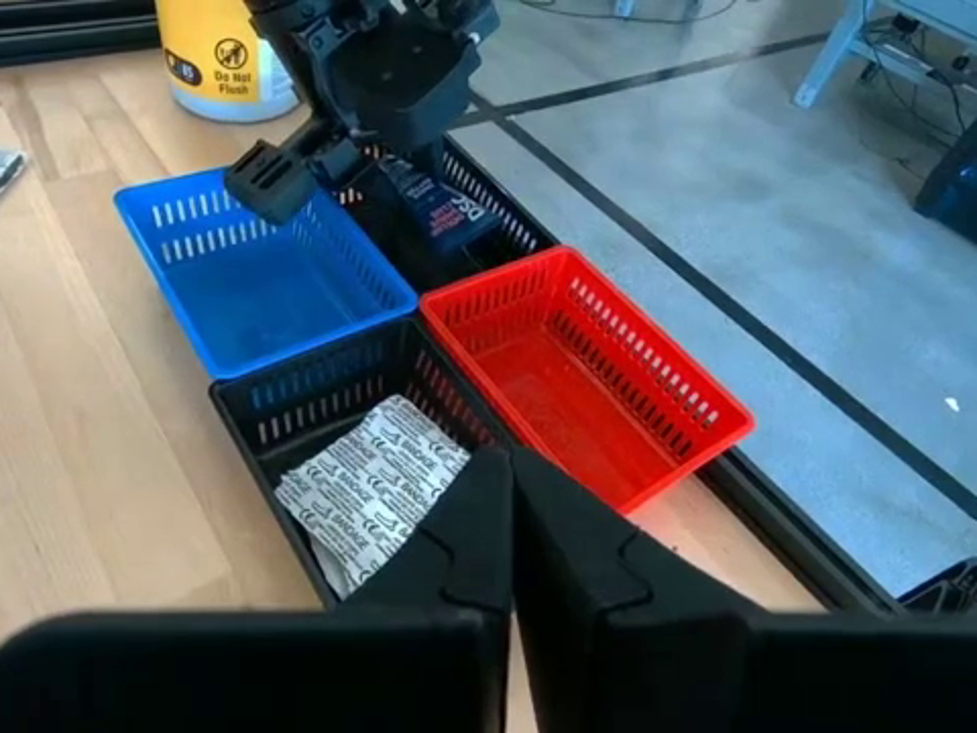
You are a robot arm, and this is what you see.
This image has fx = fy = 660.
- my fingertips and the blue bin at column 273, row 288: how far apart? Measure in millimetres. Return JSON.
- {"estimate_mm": 334}
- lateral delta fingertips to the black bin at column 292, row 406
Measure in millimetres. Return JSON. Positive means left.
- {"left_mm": 90}
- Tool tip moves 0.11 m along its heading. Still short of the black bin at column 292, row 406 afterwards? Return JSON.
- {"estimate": true}
